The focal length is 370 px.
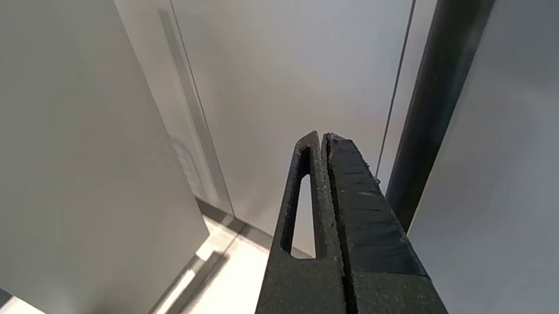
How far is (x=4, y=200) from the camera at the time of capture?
0.41 m

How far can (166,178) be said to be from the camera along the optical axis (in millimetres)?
646

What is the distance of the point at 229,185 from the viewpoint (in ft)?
2.35

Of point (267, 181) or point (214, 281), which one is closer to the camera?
point (267, 181)

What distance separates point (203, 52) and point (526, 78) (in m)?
0.38

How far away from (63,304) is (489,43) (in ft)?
2.12

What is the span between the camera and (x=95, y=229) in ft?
1.80

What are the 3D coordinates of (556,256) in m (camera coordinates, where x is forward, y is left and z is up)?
(0.289, -0.233, -0.084)

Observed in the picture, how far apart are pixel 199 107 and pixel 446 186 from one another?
0.40 m

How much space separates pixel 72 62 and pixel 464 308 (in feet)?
1.76

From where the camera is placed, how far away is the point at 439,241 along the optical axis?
0.37 metres

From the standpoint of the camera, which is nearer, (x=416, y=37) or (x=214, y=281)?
(x=416, y=37)

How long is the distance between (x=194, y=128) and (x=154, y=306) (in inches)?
17.66

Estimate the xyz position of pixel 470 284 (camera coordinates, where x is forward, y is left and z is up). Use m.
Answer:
(0.383, -0.209, -0.140)

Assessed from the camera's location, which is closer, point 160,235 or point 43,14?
point 43,14

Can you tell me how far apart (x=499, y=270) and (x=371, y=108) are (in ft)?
0.69

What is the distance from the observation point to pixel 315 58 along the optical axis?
0.40 metres

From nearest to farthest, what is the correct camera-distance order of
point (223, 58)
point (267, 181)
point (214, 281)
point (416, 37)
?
point (416, 37)
point (223, 58)
point (267, 181)
point (214, 281)

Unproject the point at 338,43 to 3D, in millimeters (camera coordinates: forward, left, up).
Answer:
(367, -60, 116)

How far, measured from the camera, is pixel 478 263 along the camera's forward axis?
0.35 meters

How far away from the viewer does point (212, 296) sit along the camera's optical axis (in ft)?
2.68

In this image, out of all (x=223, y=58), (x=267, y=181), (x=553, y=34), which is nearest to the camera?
(x=553, y=34)

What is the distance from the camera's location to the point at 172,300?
2.690 feet
